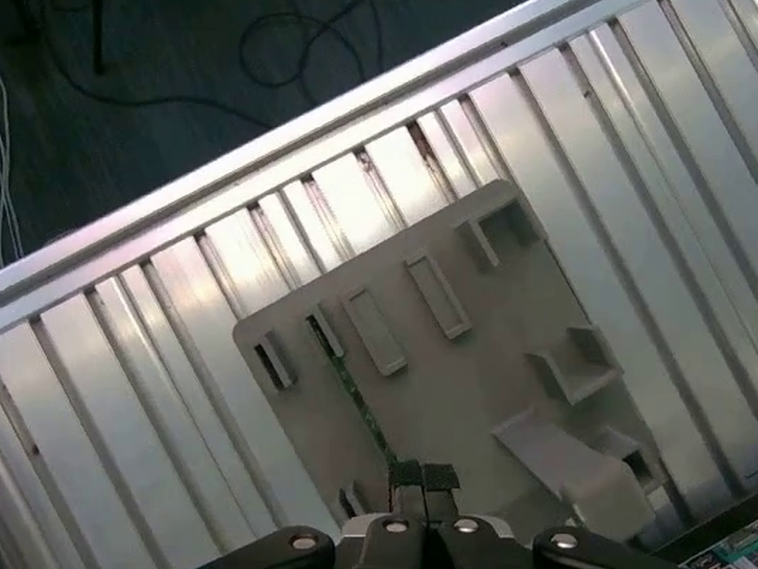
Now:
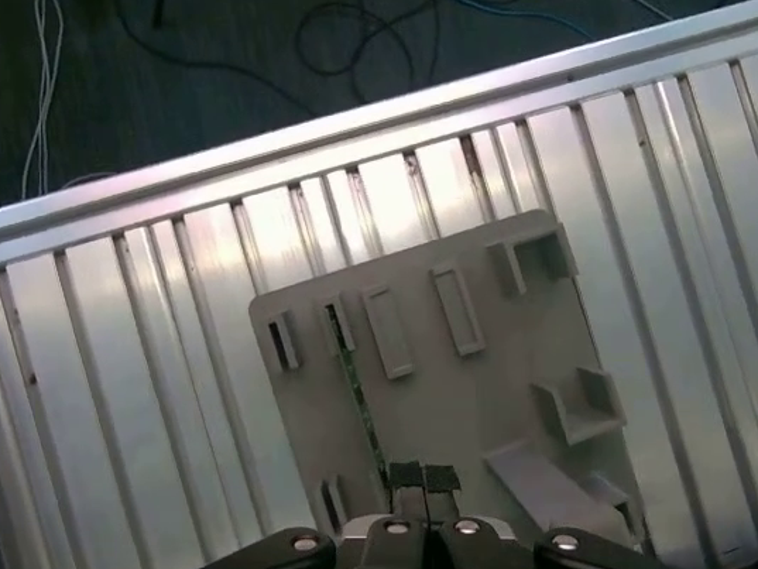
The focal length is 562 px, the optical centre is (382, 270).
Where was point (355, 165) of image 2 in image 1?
[308, 174]
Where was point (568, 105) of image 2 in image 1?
[506, 71]
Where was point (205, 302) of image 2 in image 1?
[189, 339]
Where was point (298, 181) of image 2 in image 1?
[256, 200]
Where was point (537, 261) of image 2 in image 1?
[506, 232]
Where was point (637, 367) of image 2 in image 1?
[626, 315]
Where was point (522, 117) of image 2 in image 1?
[464, 93]
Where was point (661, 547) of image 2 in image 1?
[684, 485]
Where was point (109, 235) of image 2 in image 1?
[81, 291]
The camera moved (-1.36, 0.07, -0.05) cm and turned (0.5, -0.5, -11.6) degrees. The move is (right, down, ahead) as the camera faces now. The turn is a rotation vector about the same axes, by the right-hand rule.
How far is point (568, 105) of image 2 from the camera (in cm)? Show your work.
In image 1: (506, 71)
Lens distortion: small
Corrected for the turn = (506, 71) rotated by (-0.5, 0.5, 11.6) degrees = (548, 105)
Shift in x = 548 − 568 = -20 px
Pixels from centre = 548 − 382 = 166 px
Depth = (focal length × move right − pixels from centre × move ahead) / shift = (562 × (-1.36) − 166 × (-0.05)) / (-20) = (-764.32 − (-8.3)) / (-20) = -756.02 / (-20) = 37.8 cm
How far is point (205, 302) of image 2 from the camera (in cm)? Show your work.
In image 1: (189, 339)
Lens distortion: small
Corrected for the turn = (189, 339) rotated by (-0.5, 0.5, 11.6) degrees = (184, 304)
Shift in x = 184 − 205 = -21 px
Pixels from centre = 184 − 382 = -198 px
Depth = (focal length × move right − pixels from centre × move ahead) / shift = (562 × (-1.36) − (-198) × (-0.05)) / (-21) = (-764.32 − 9.9) / (-21) = -774.22 / (-21) = 36.9 cm
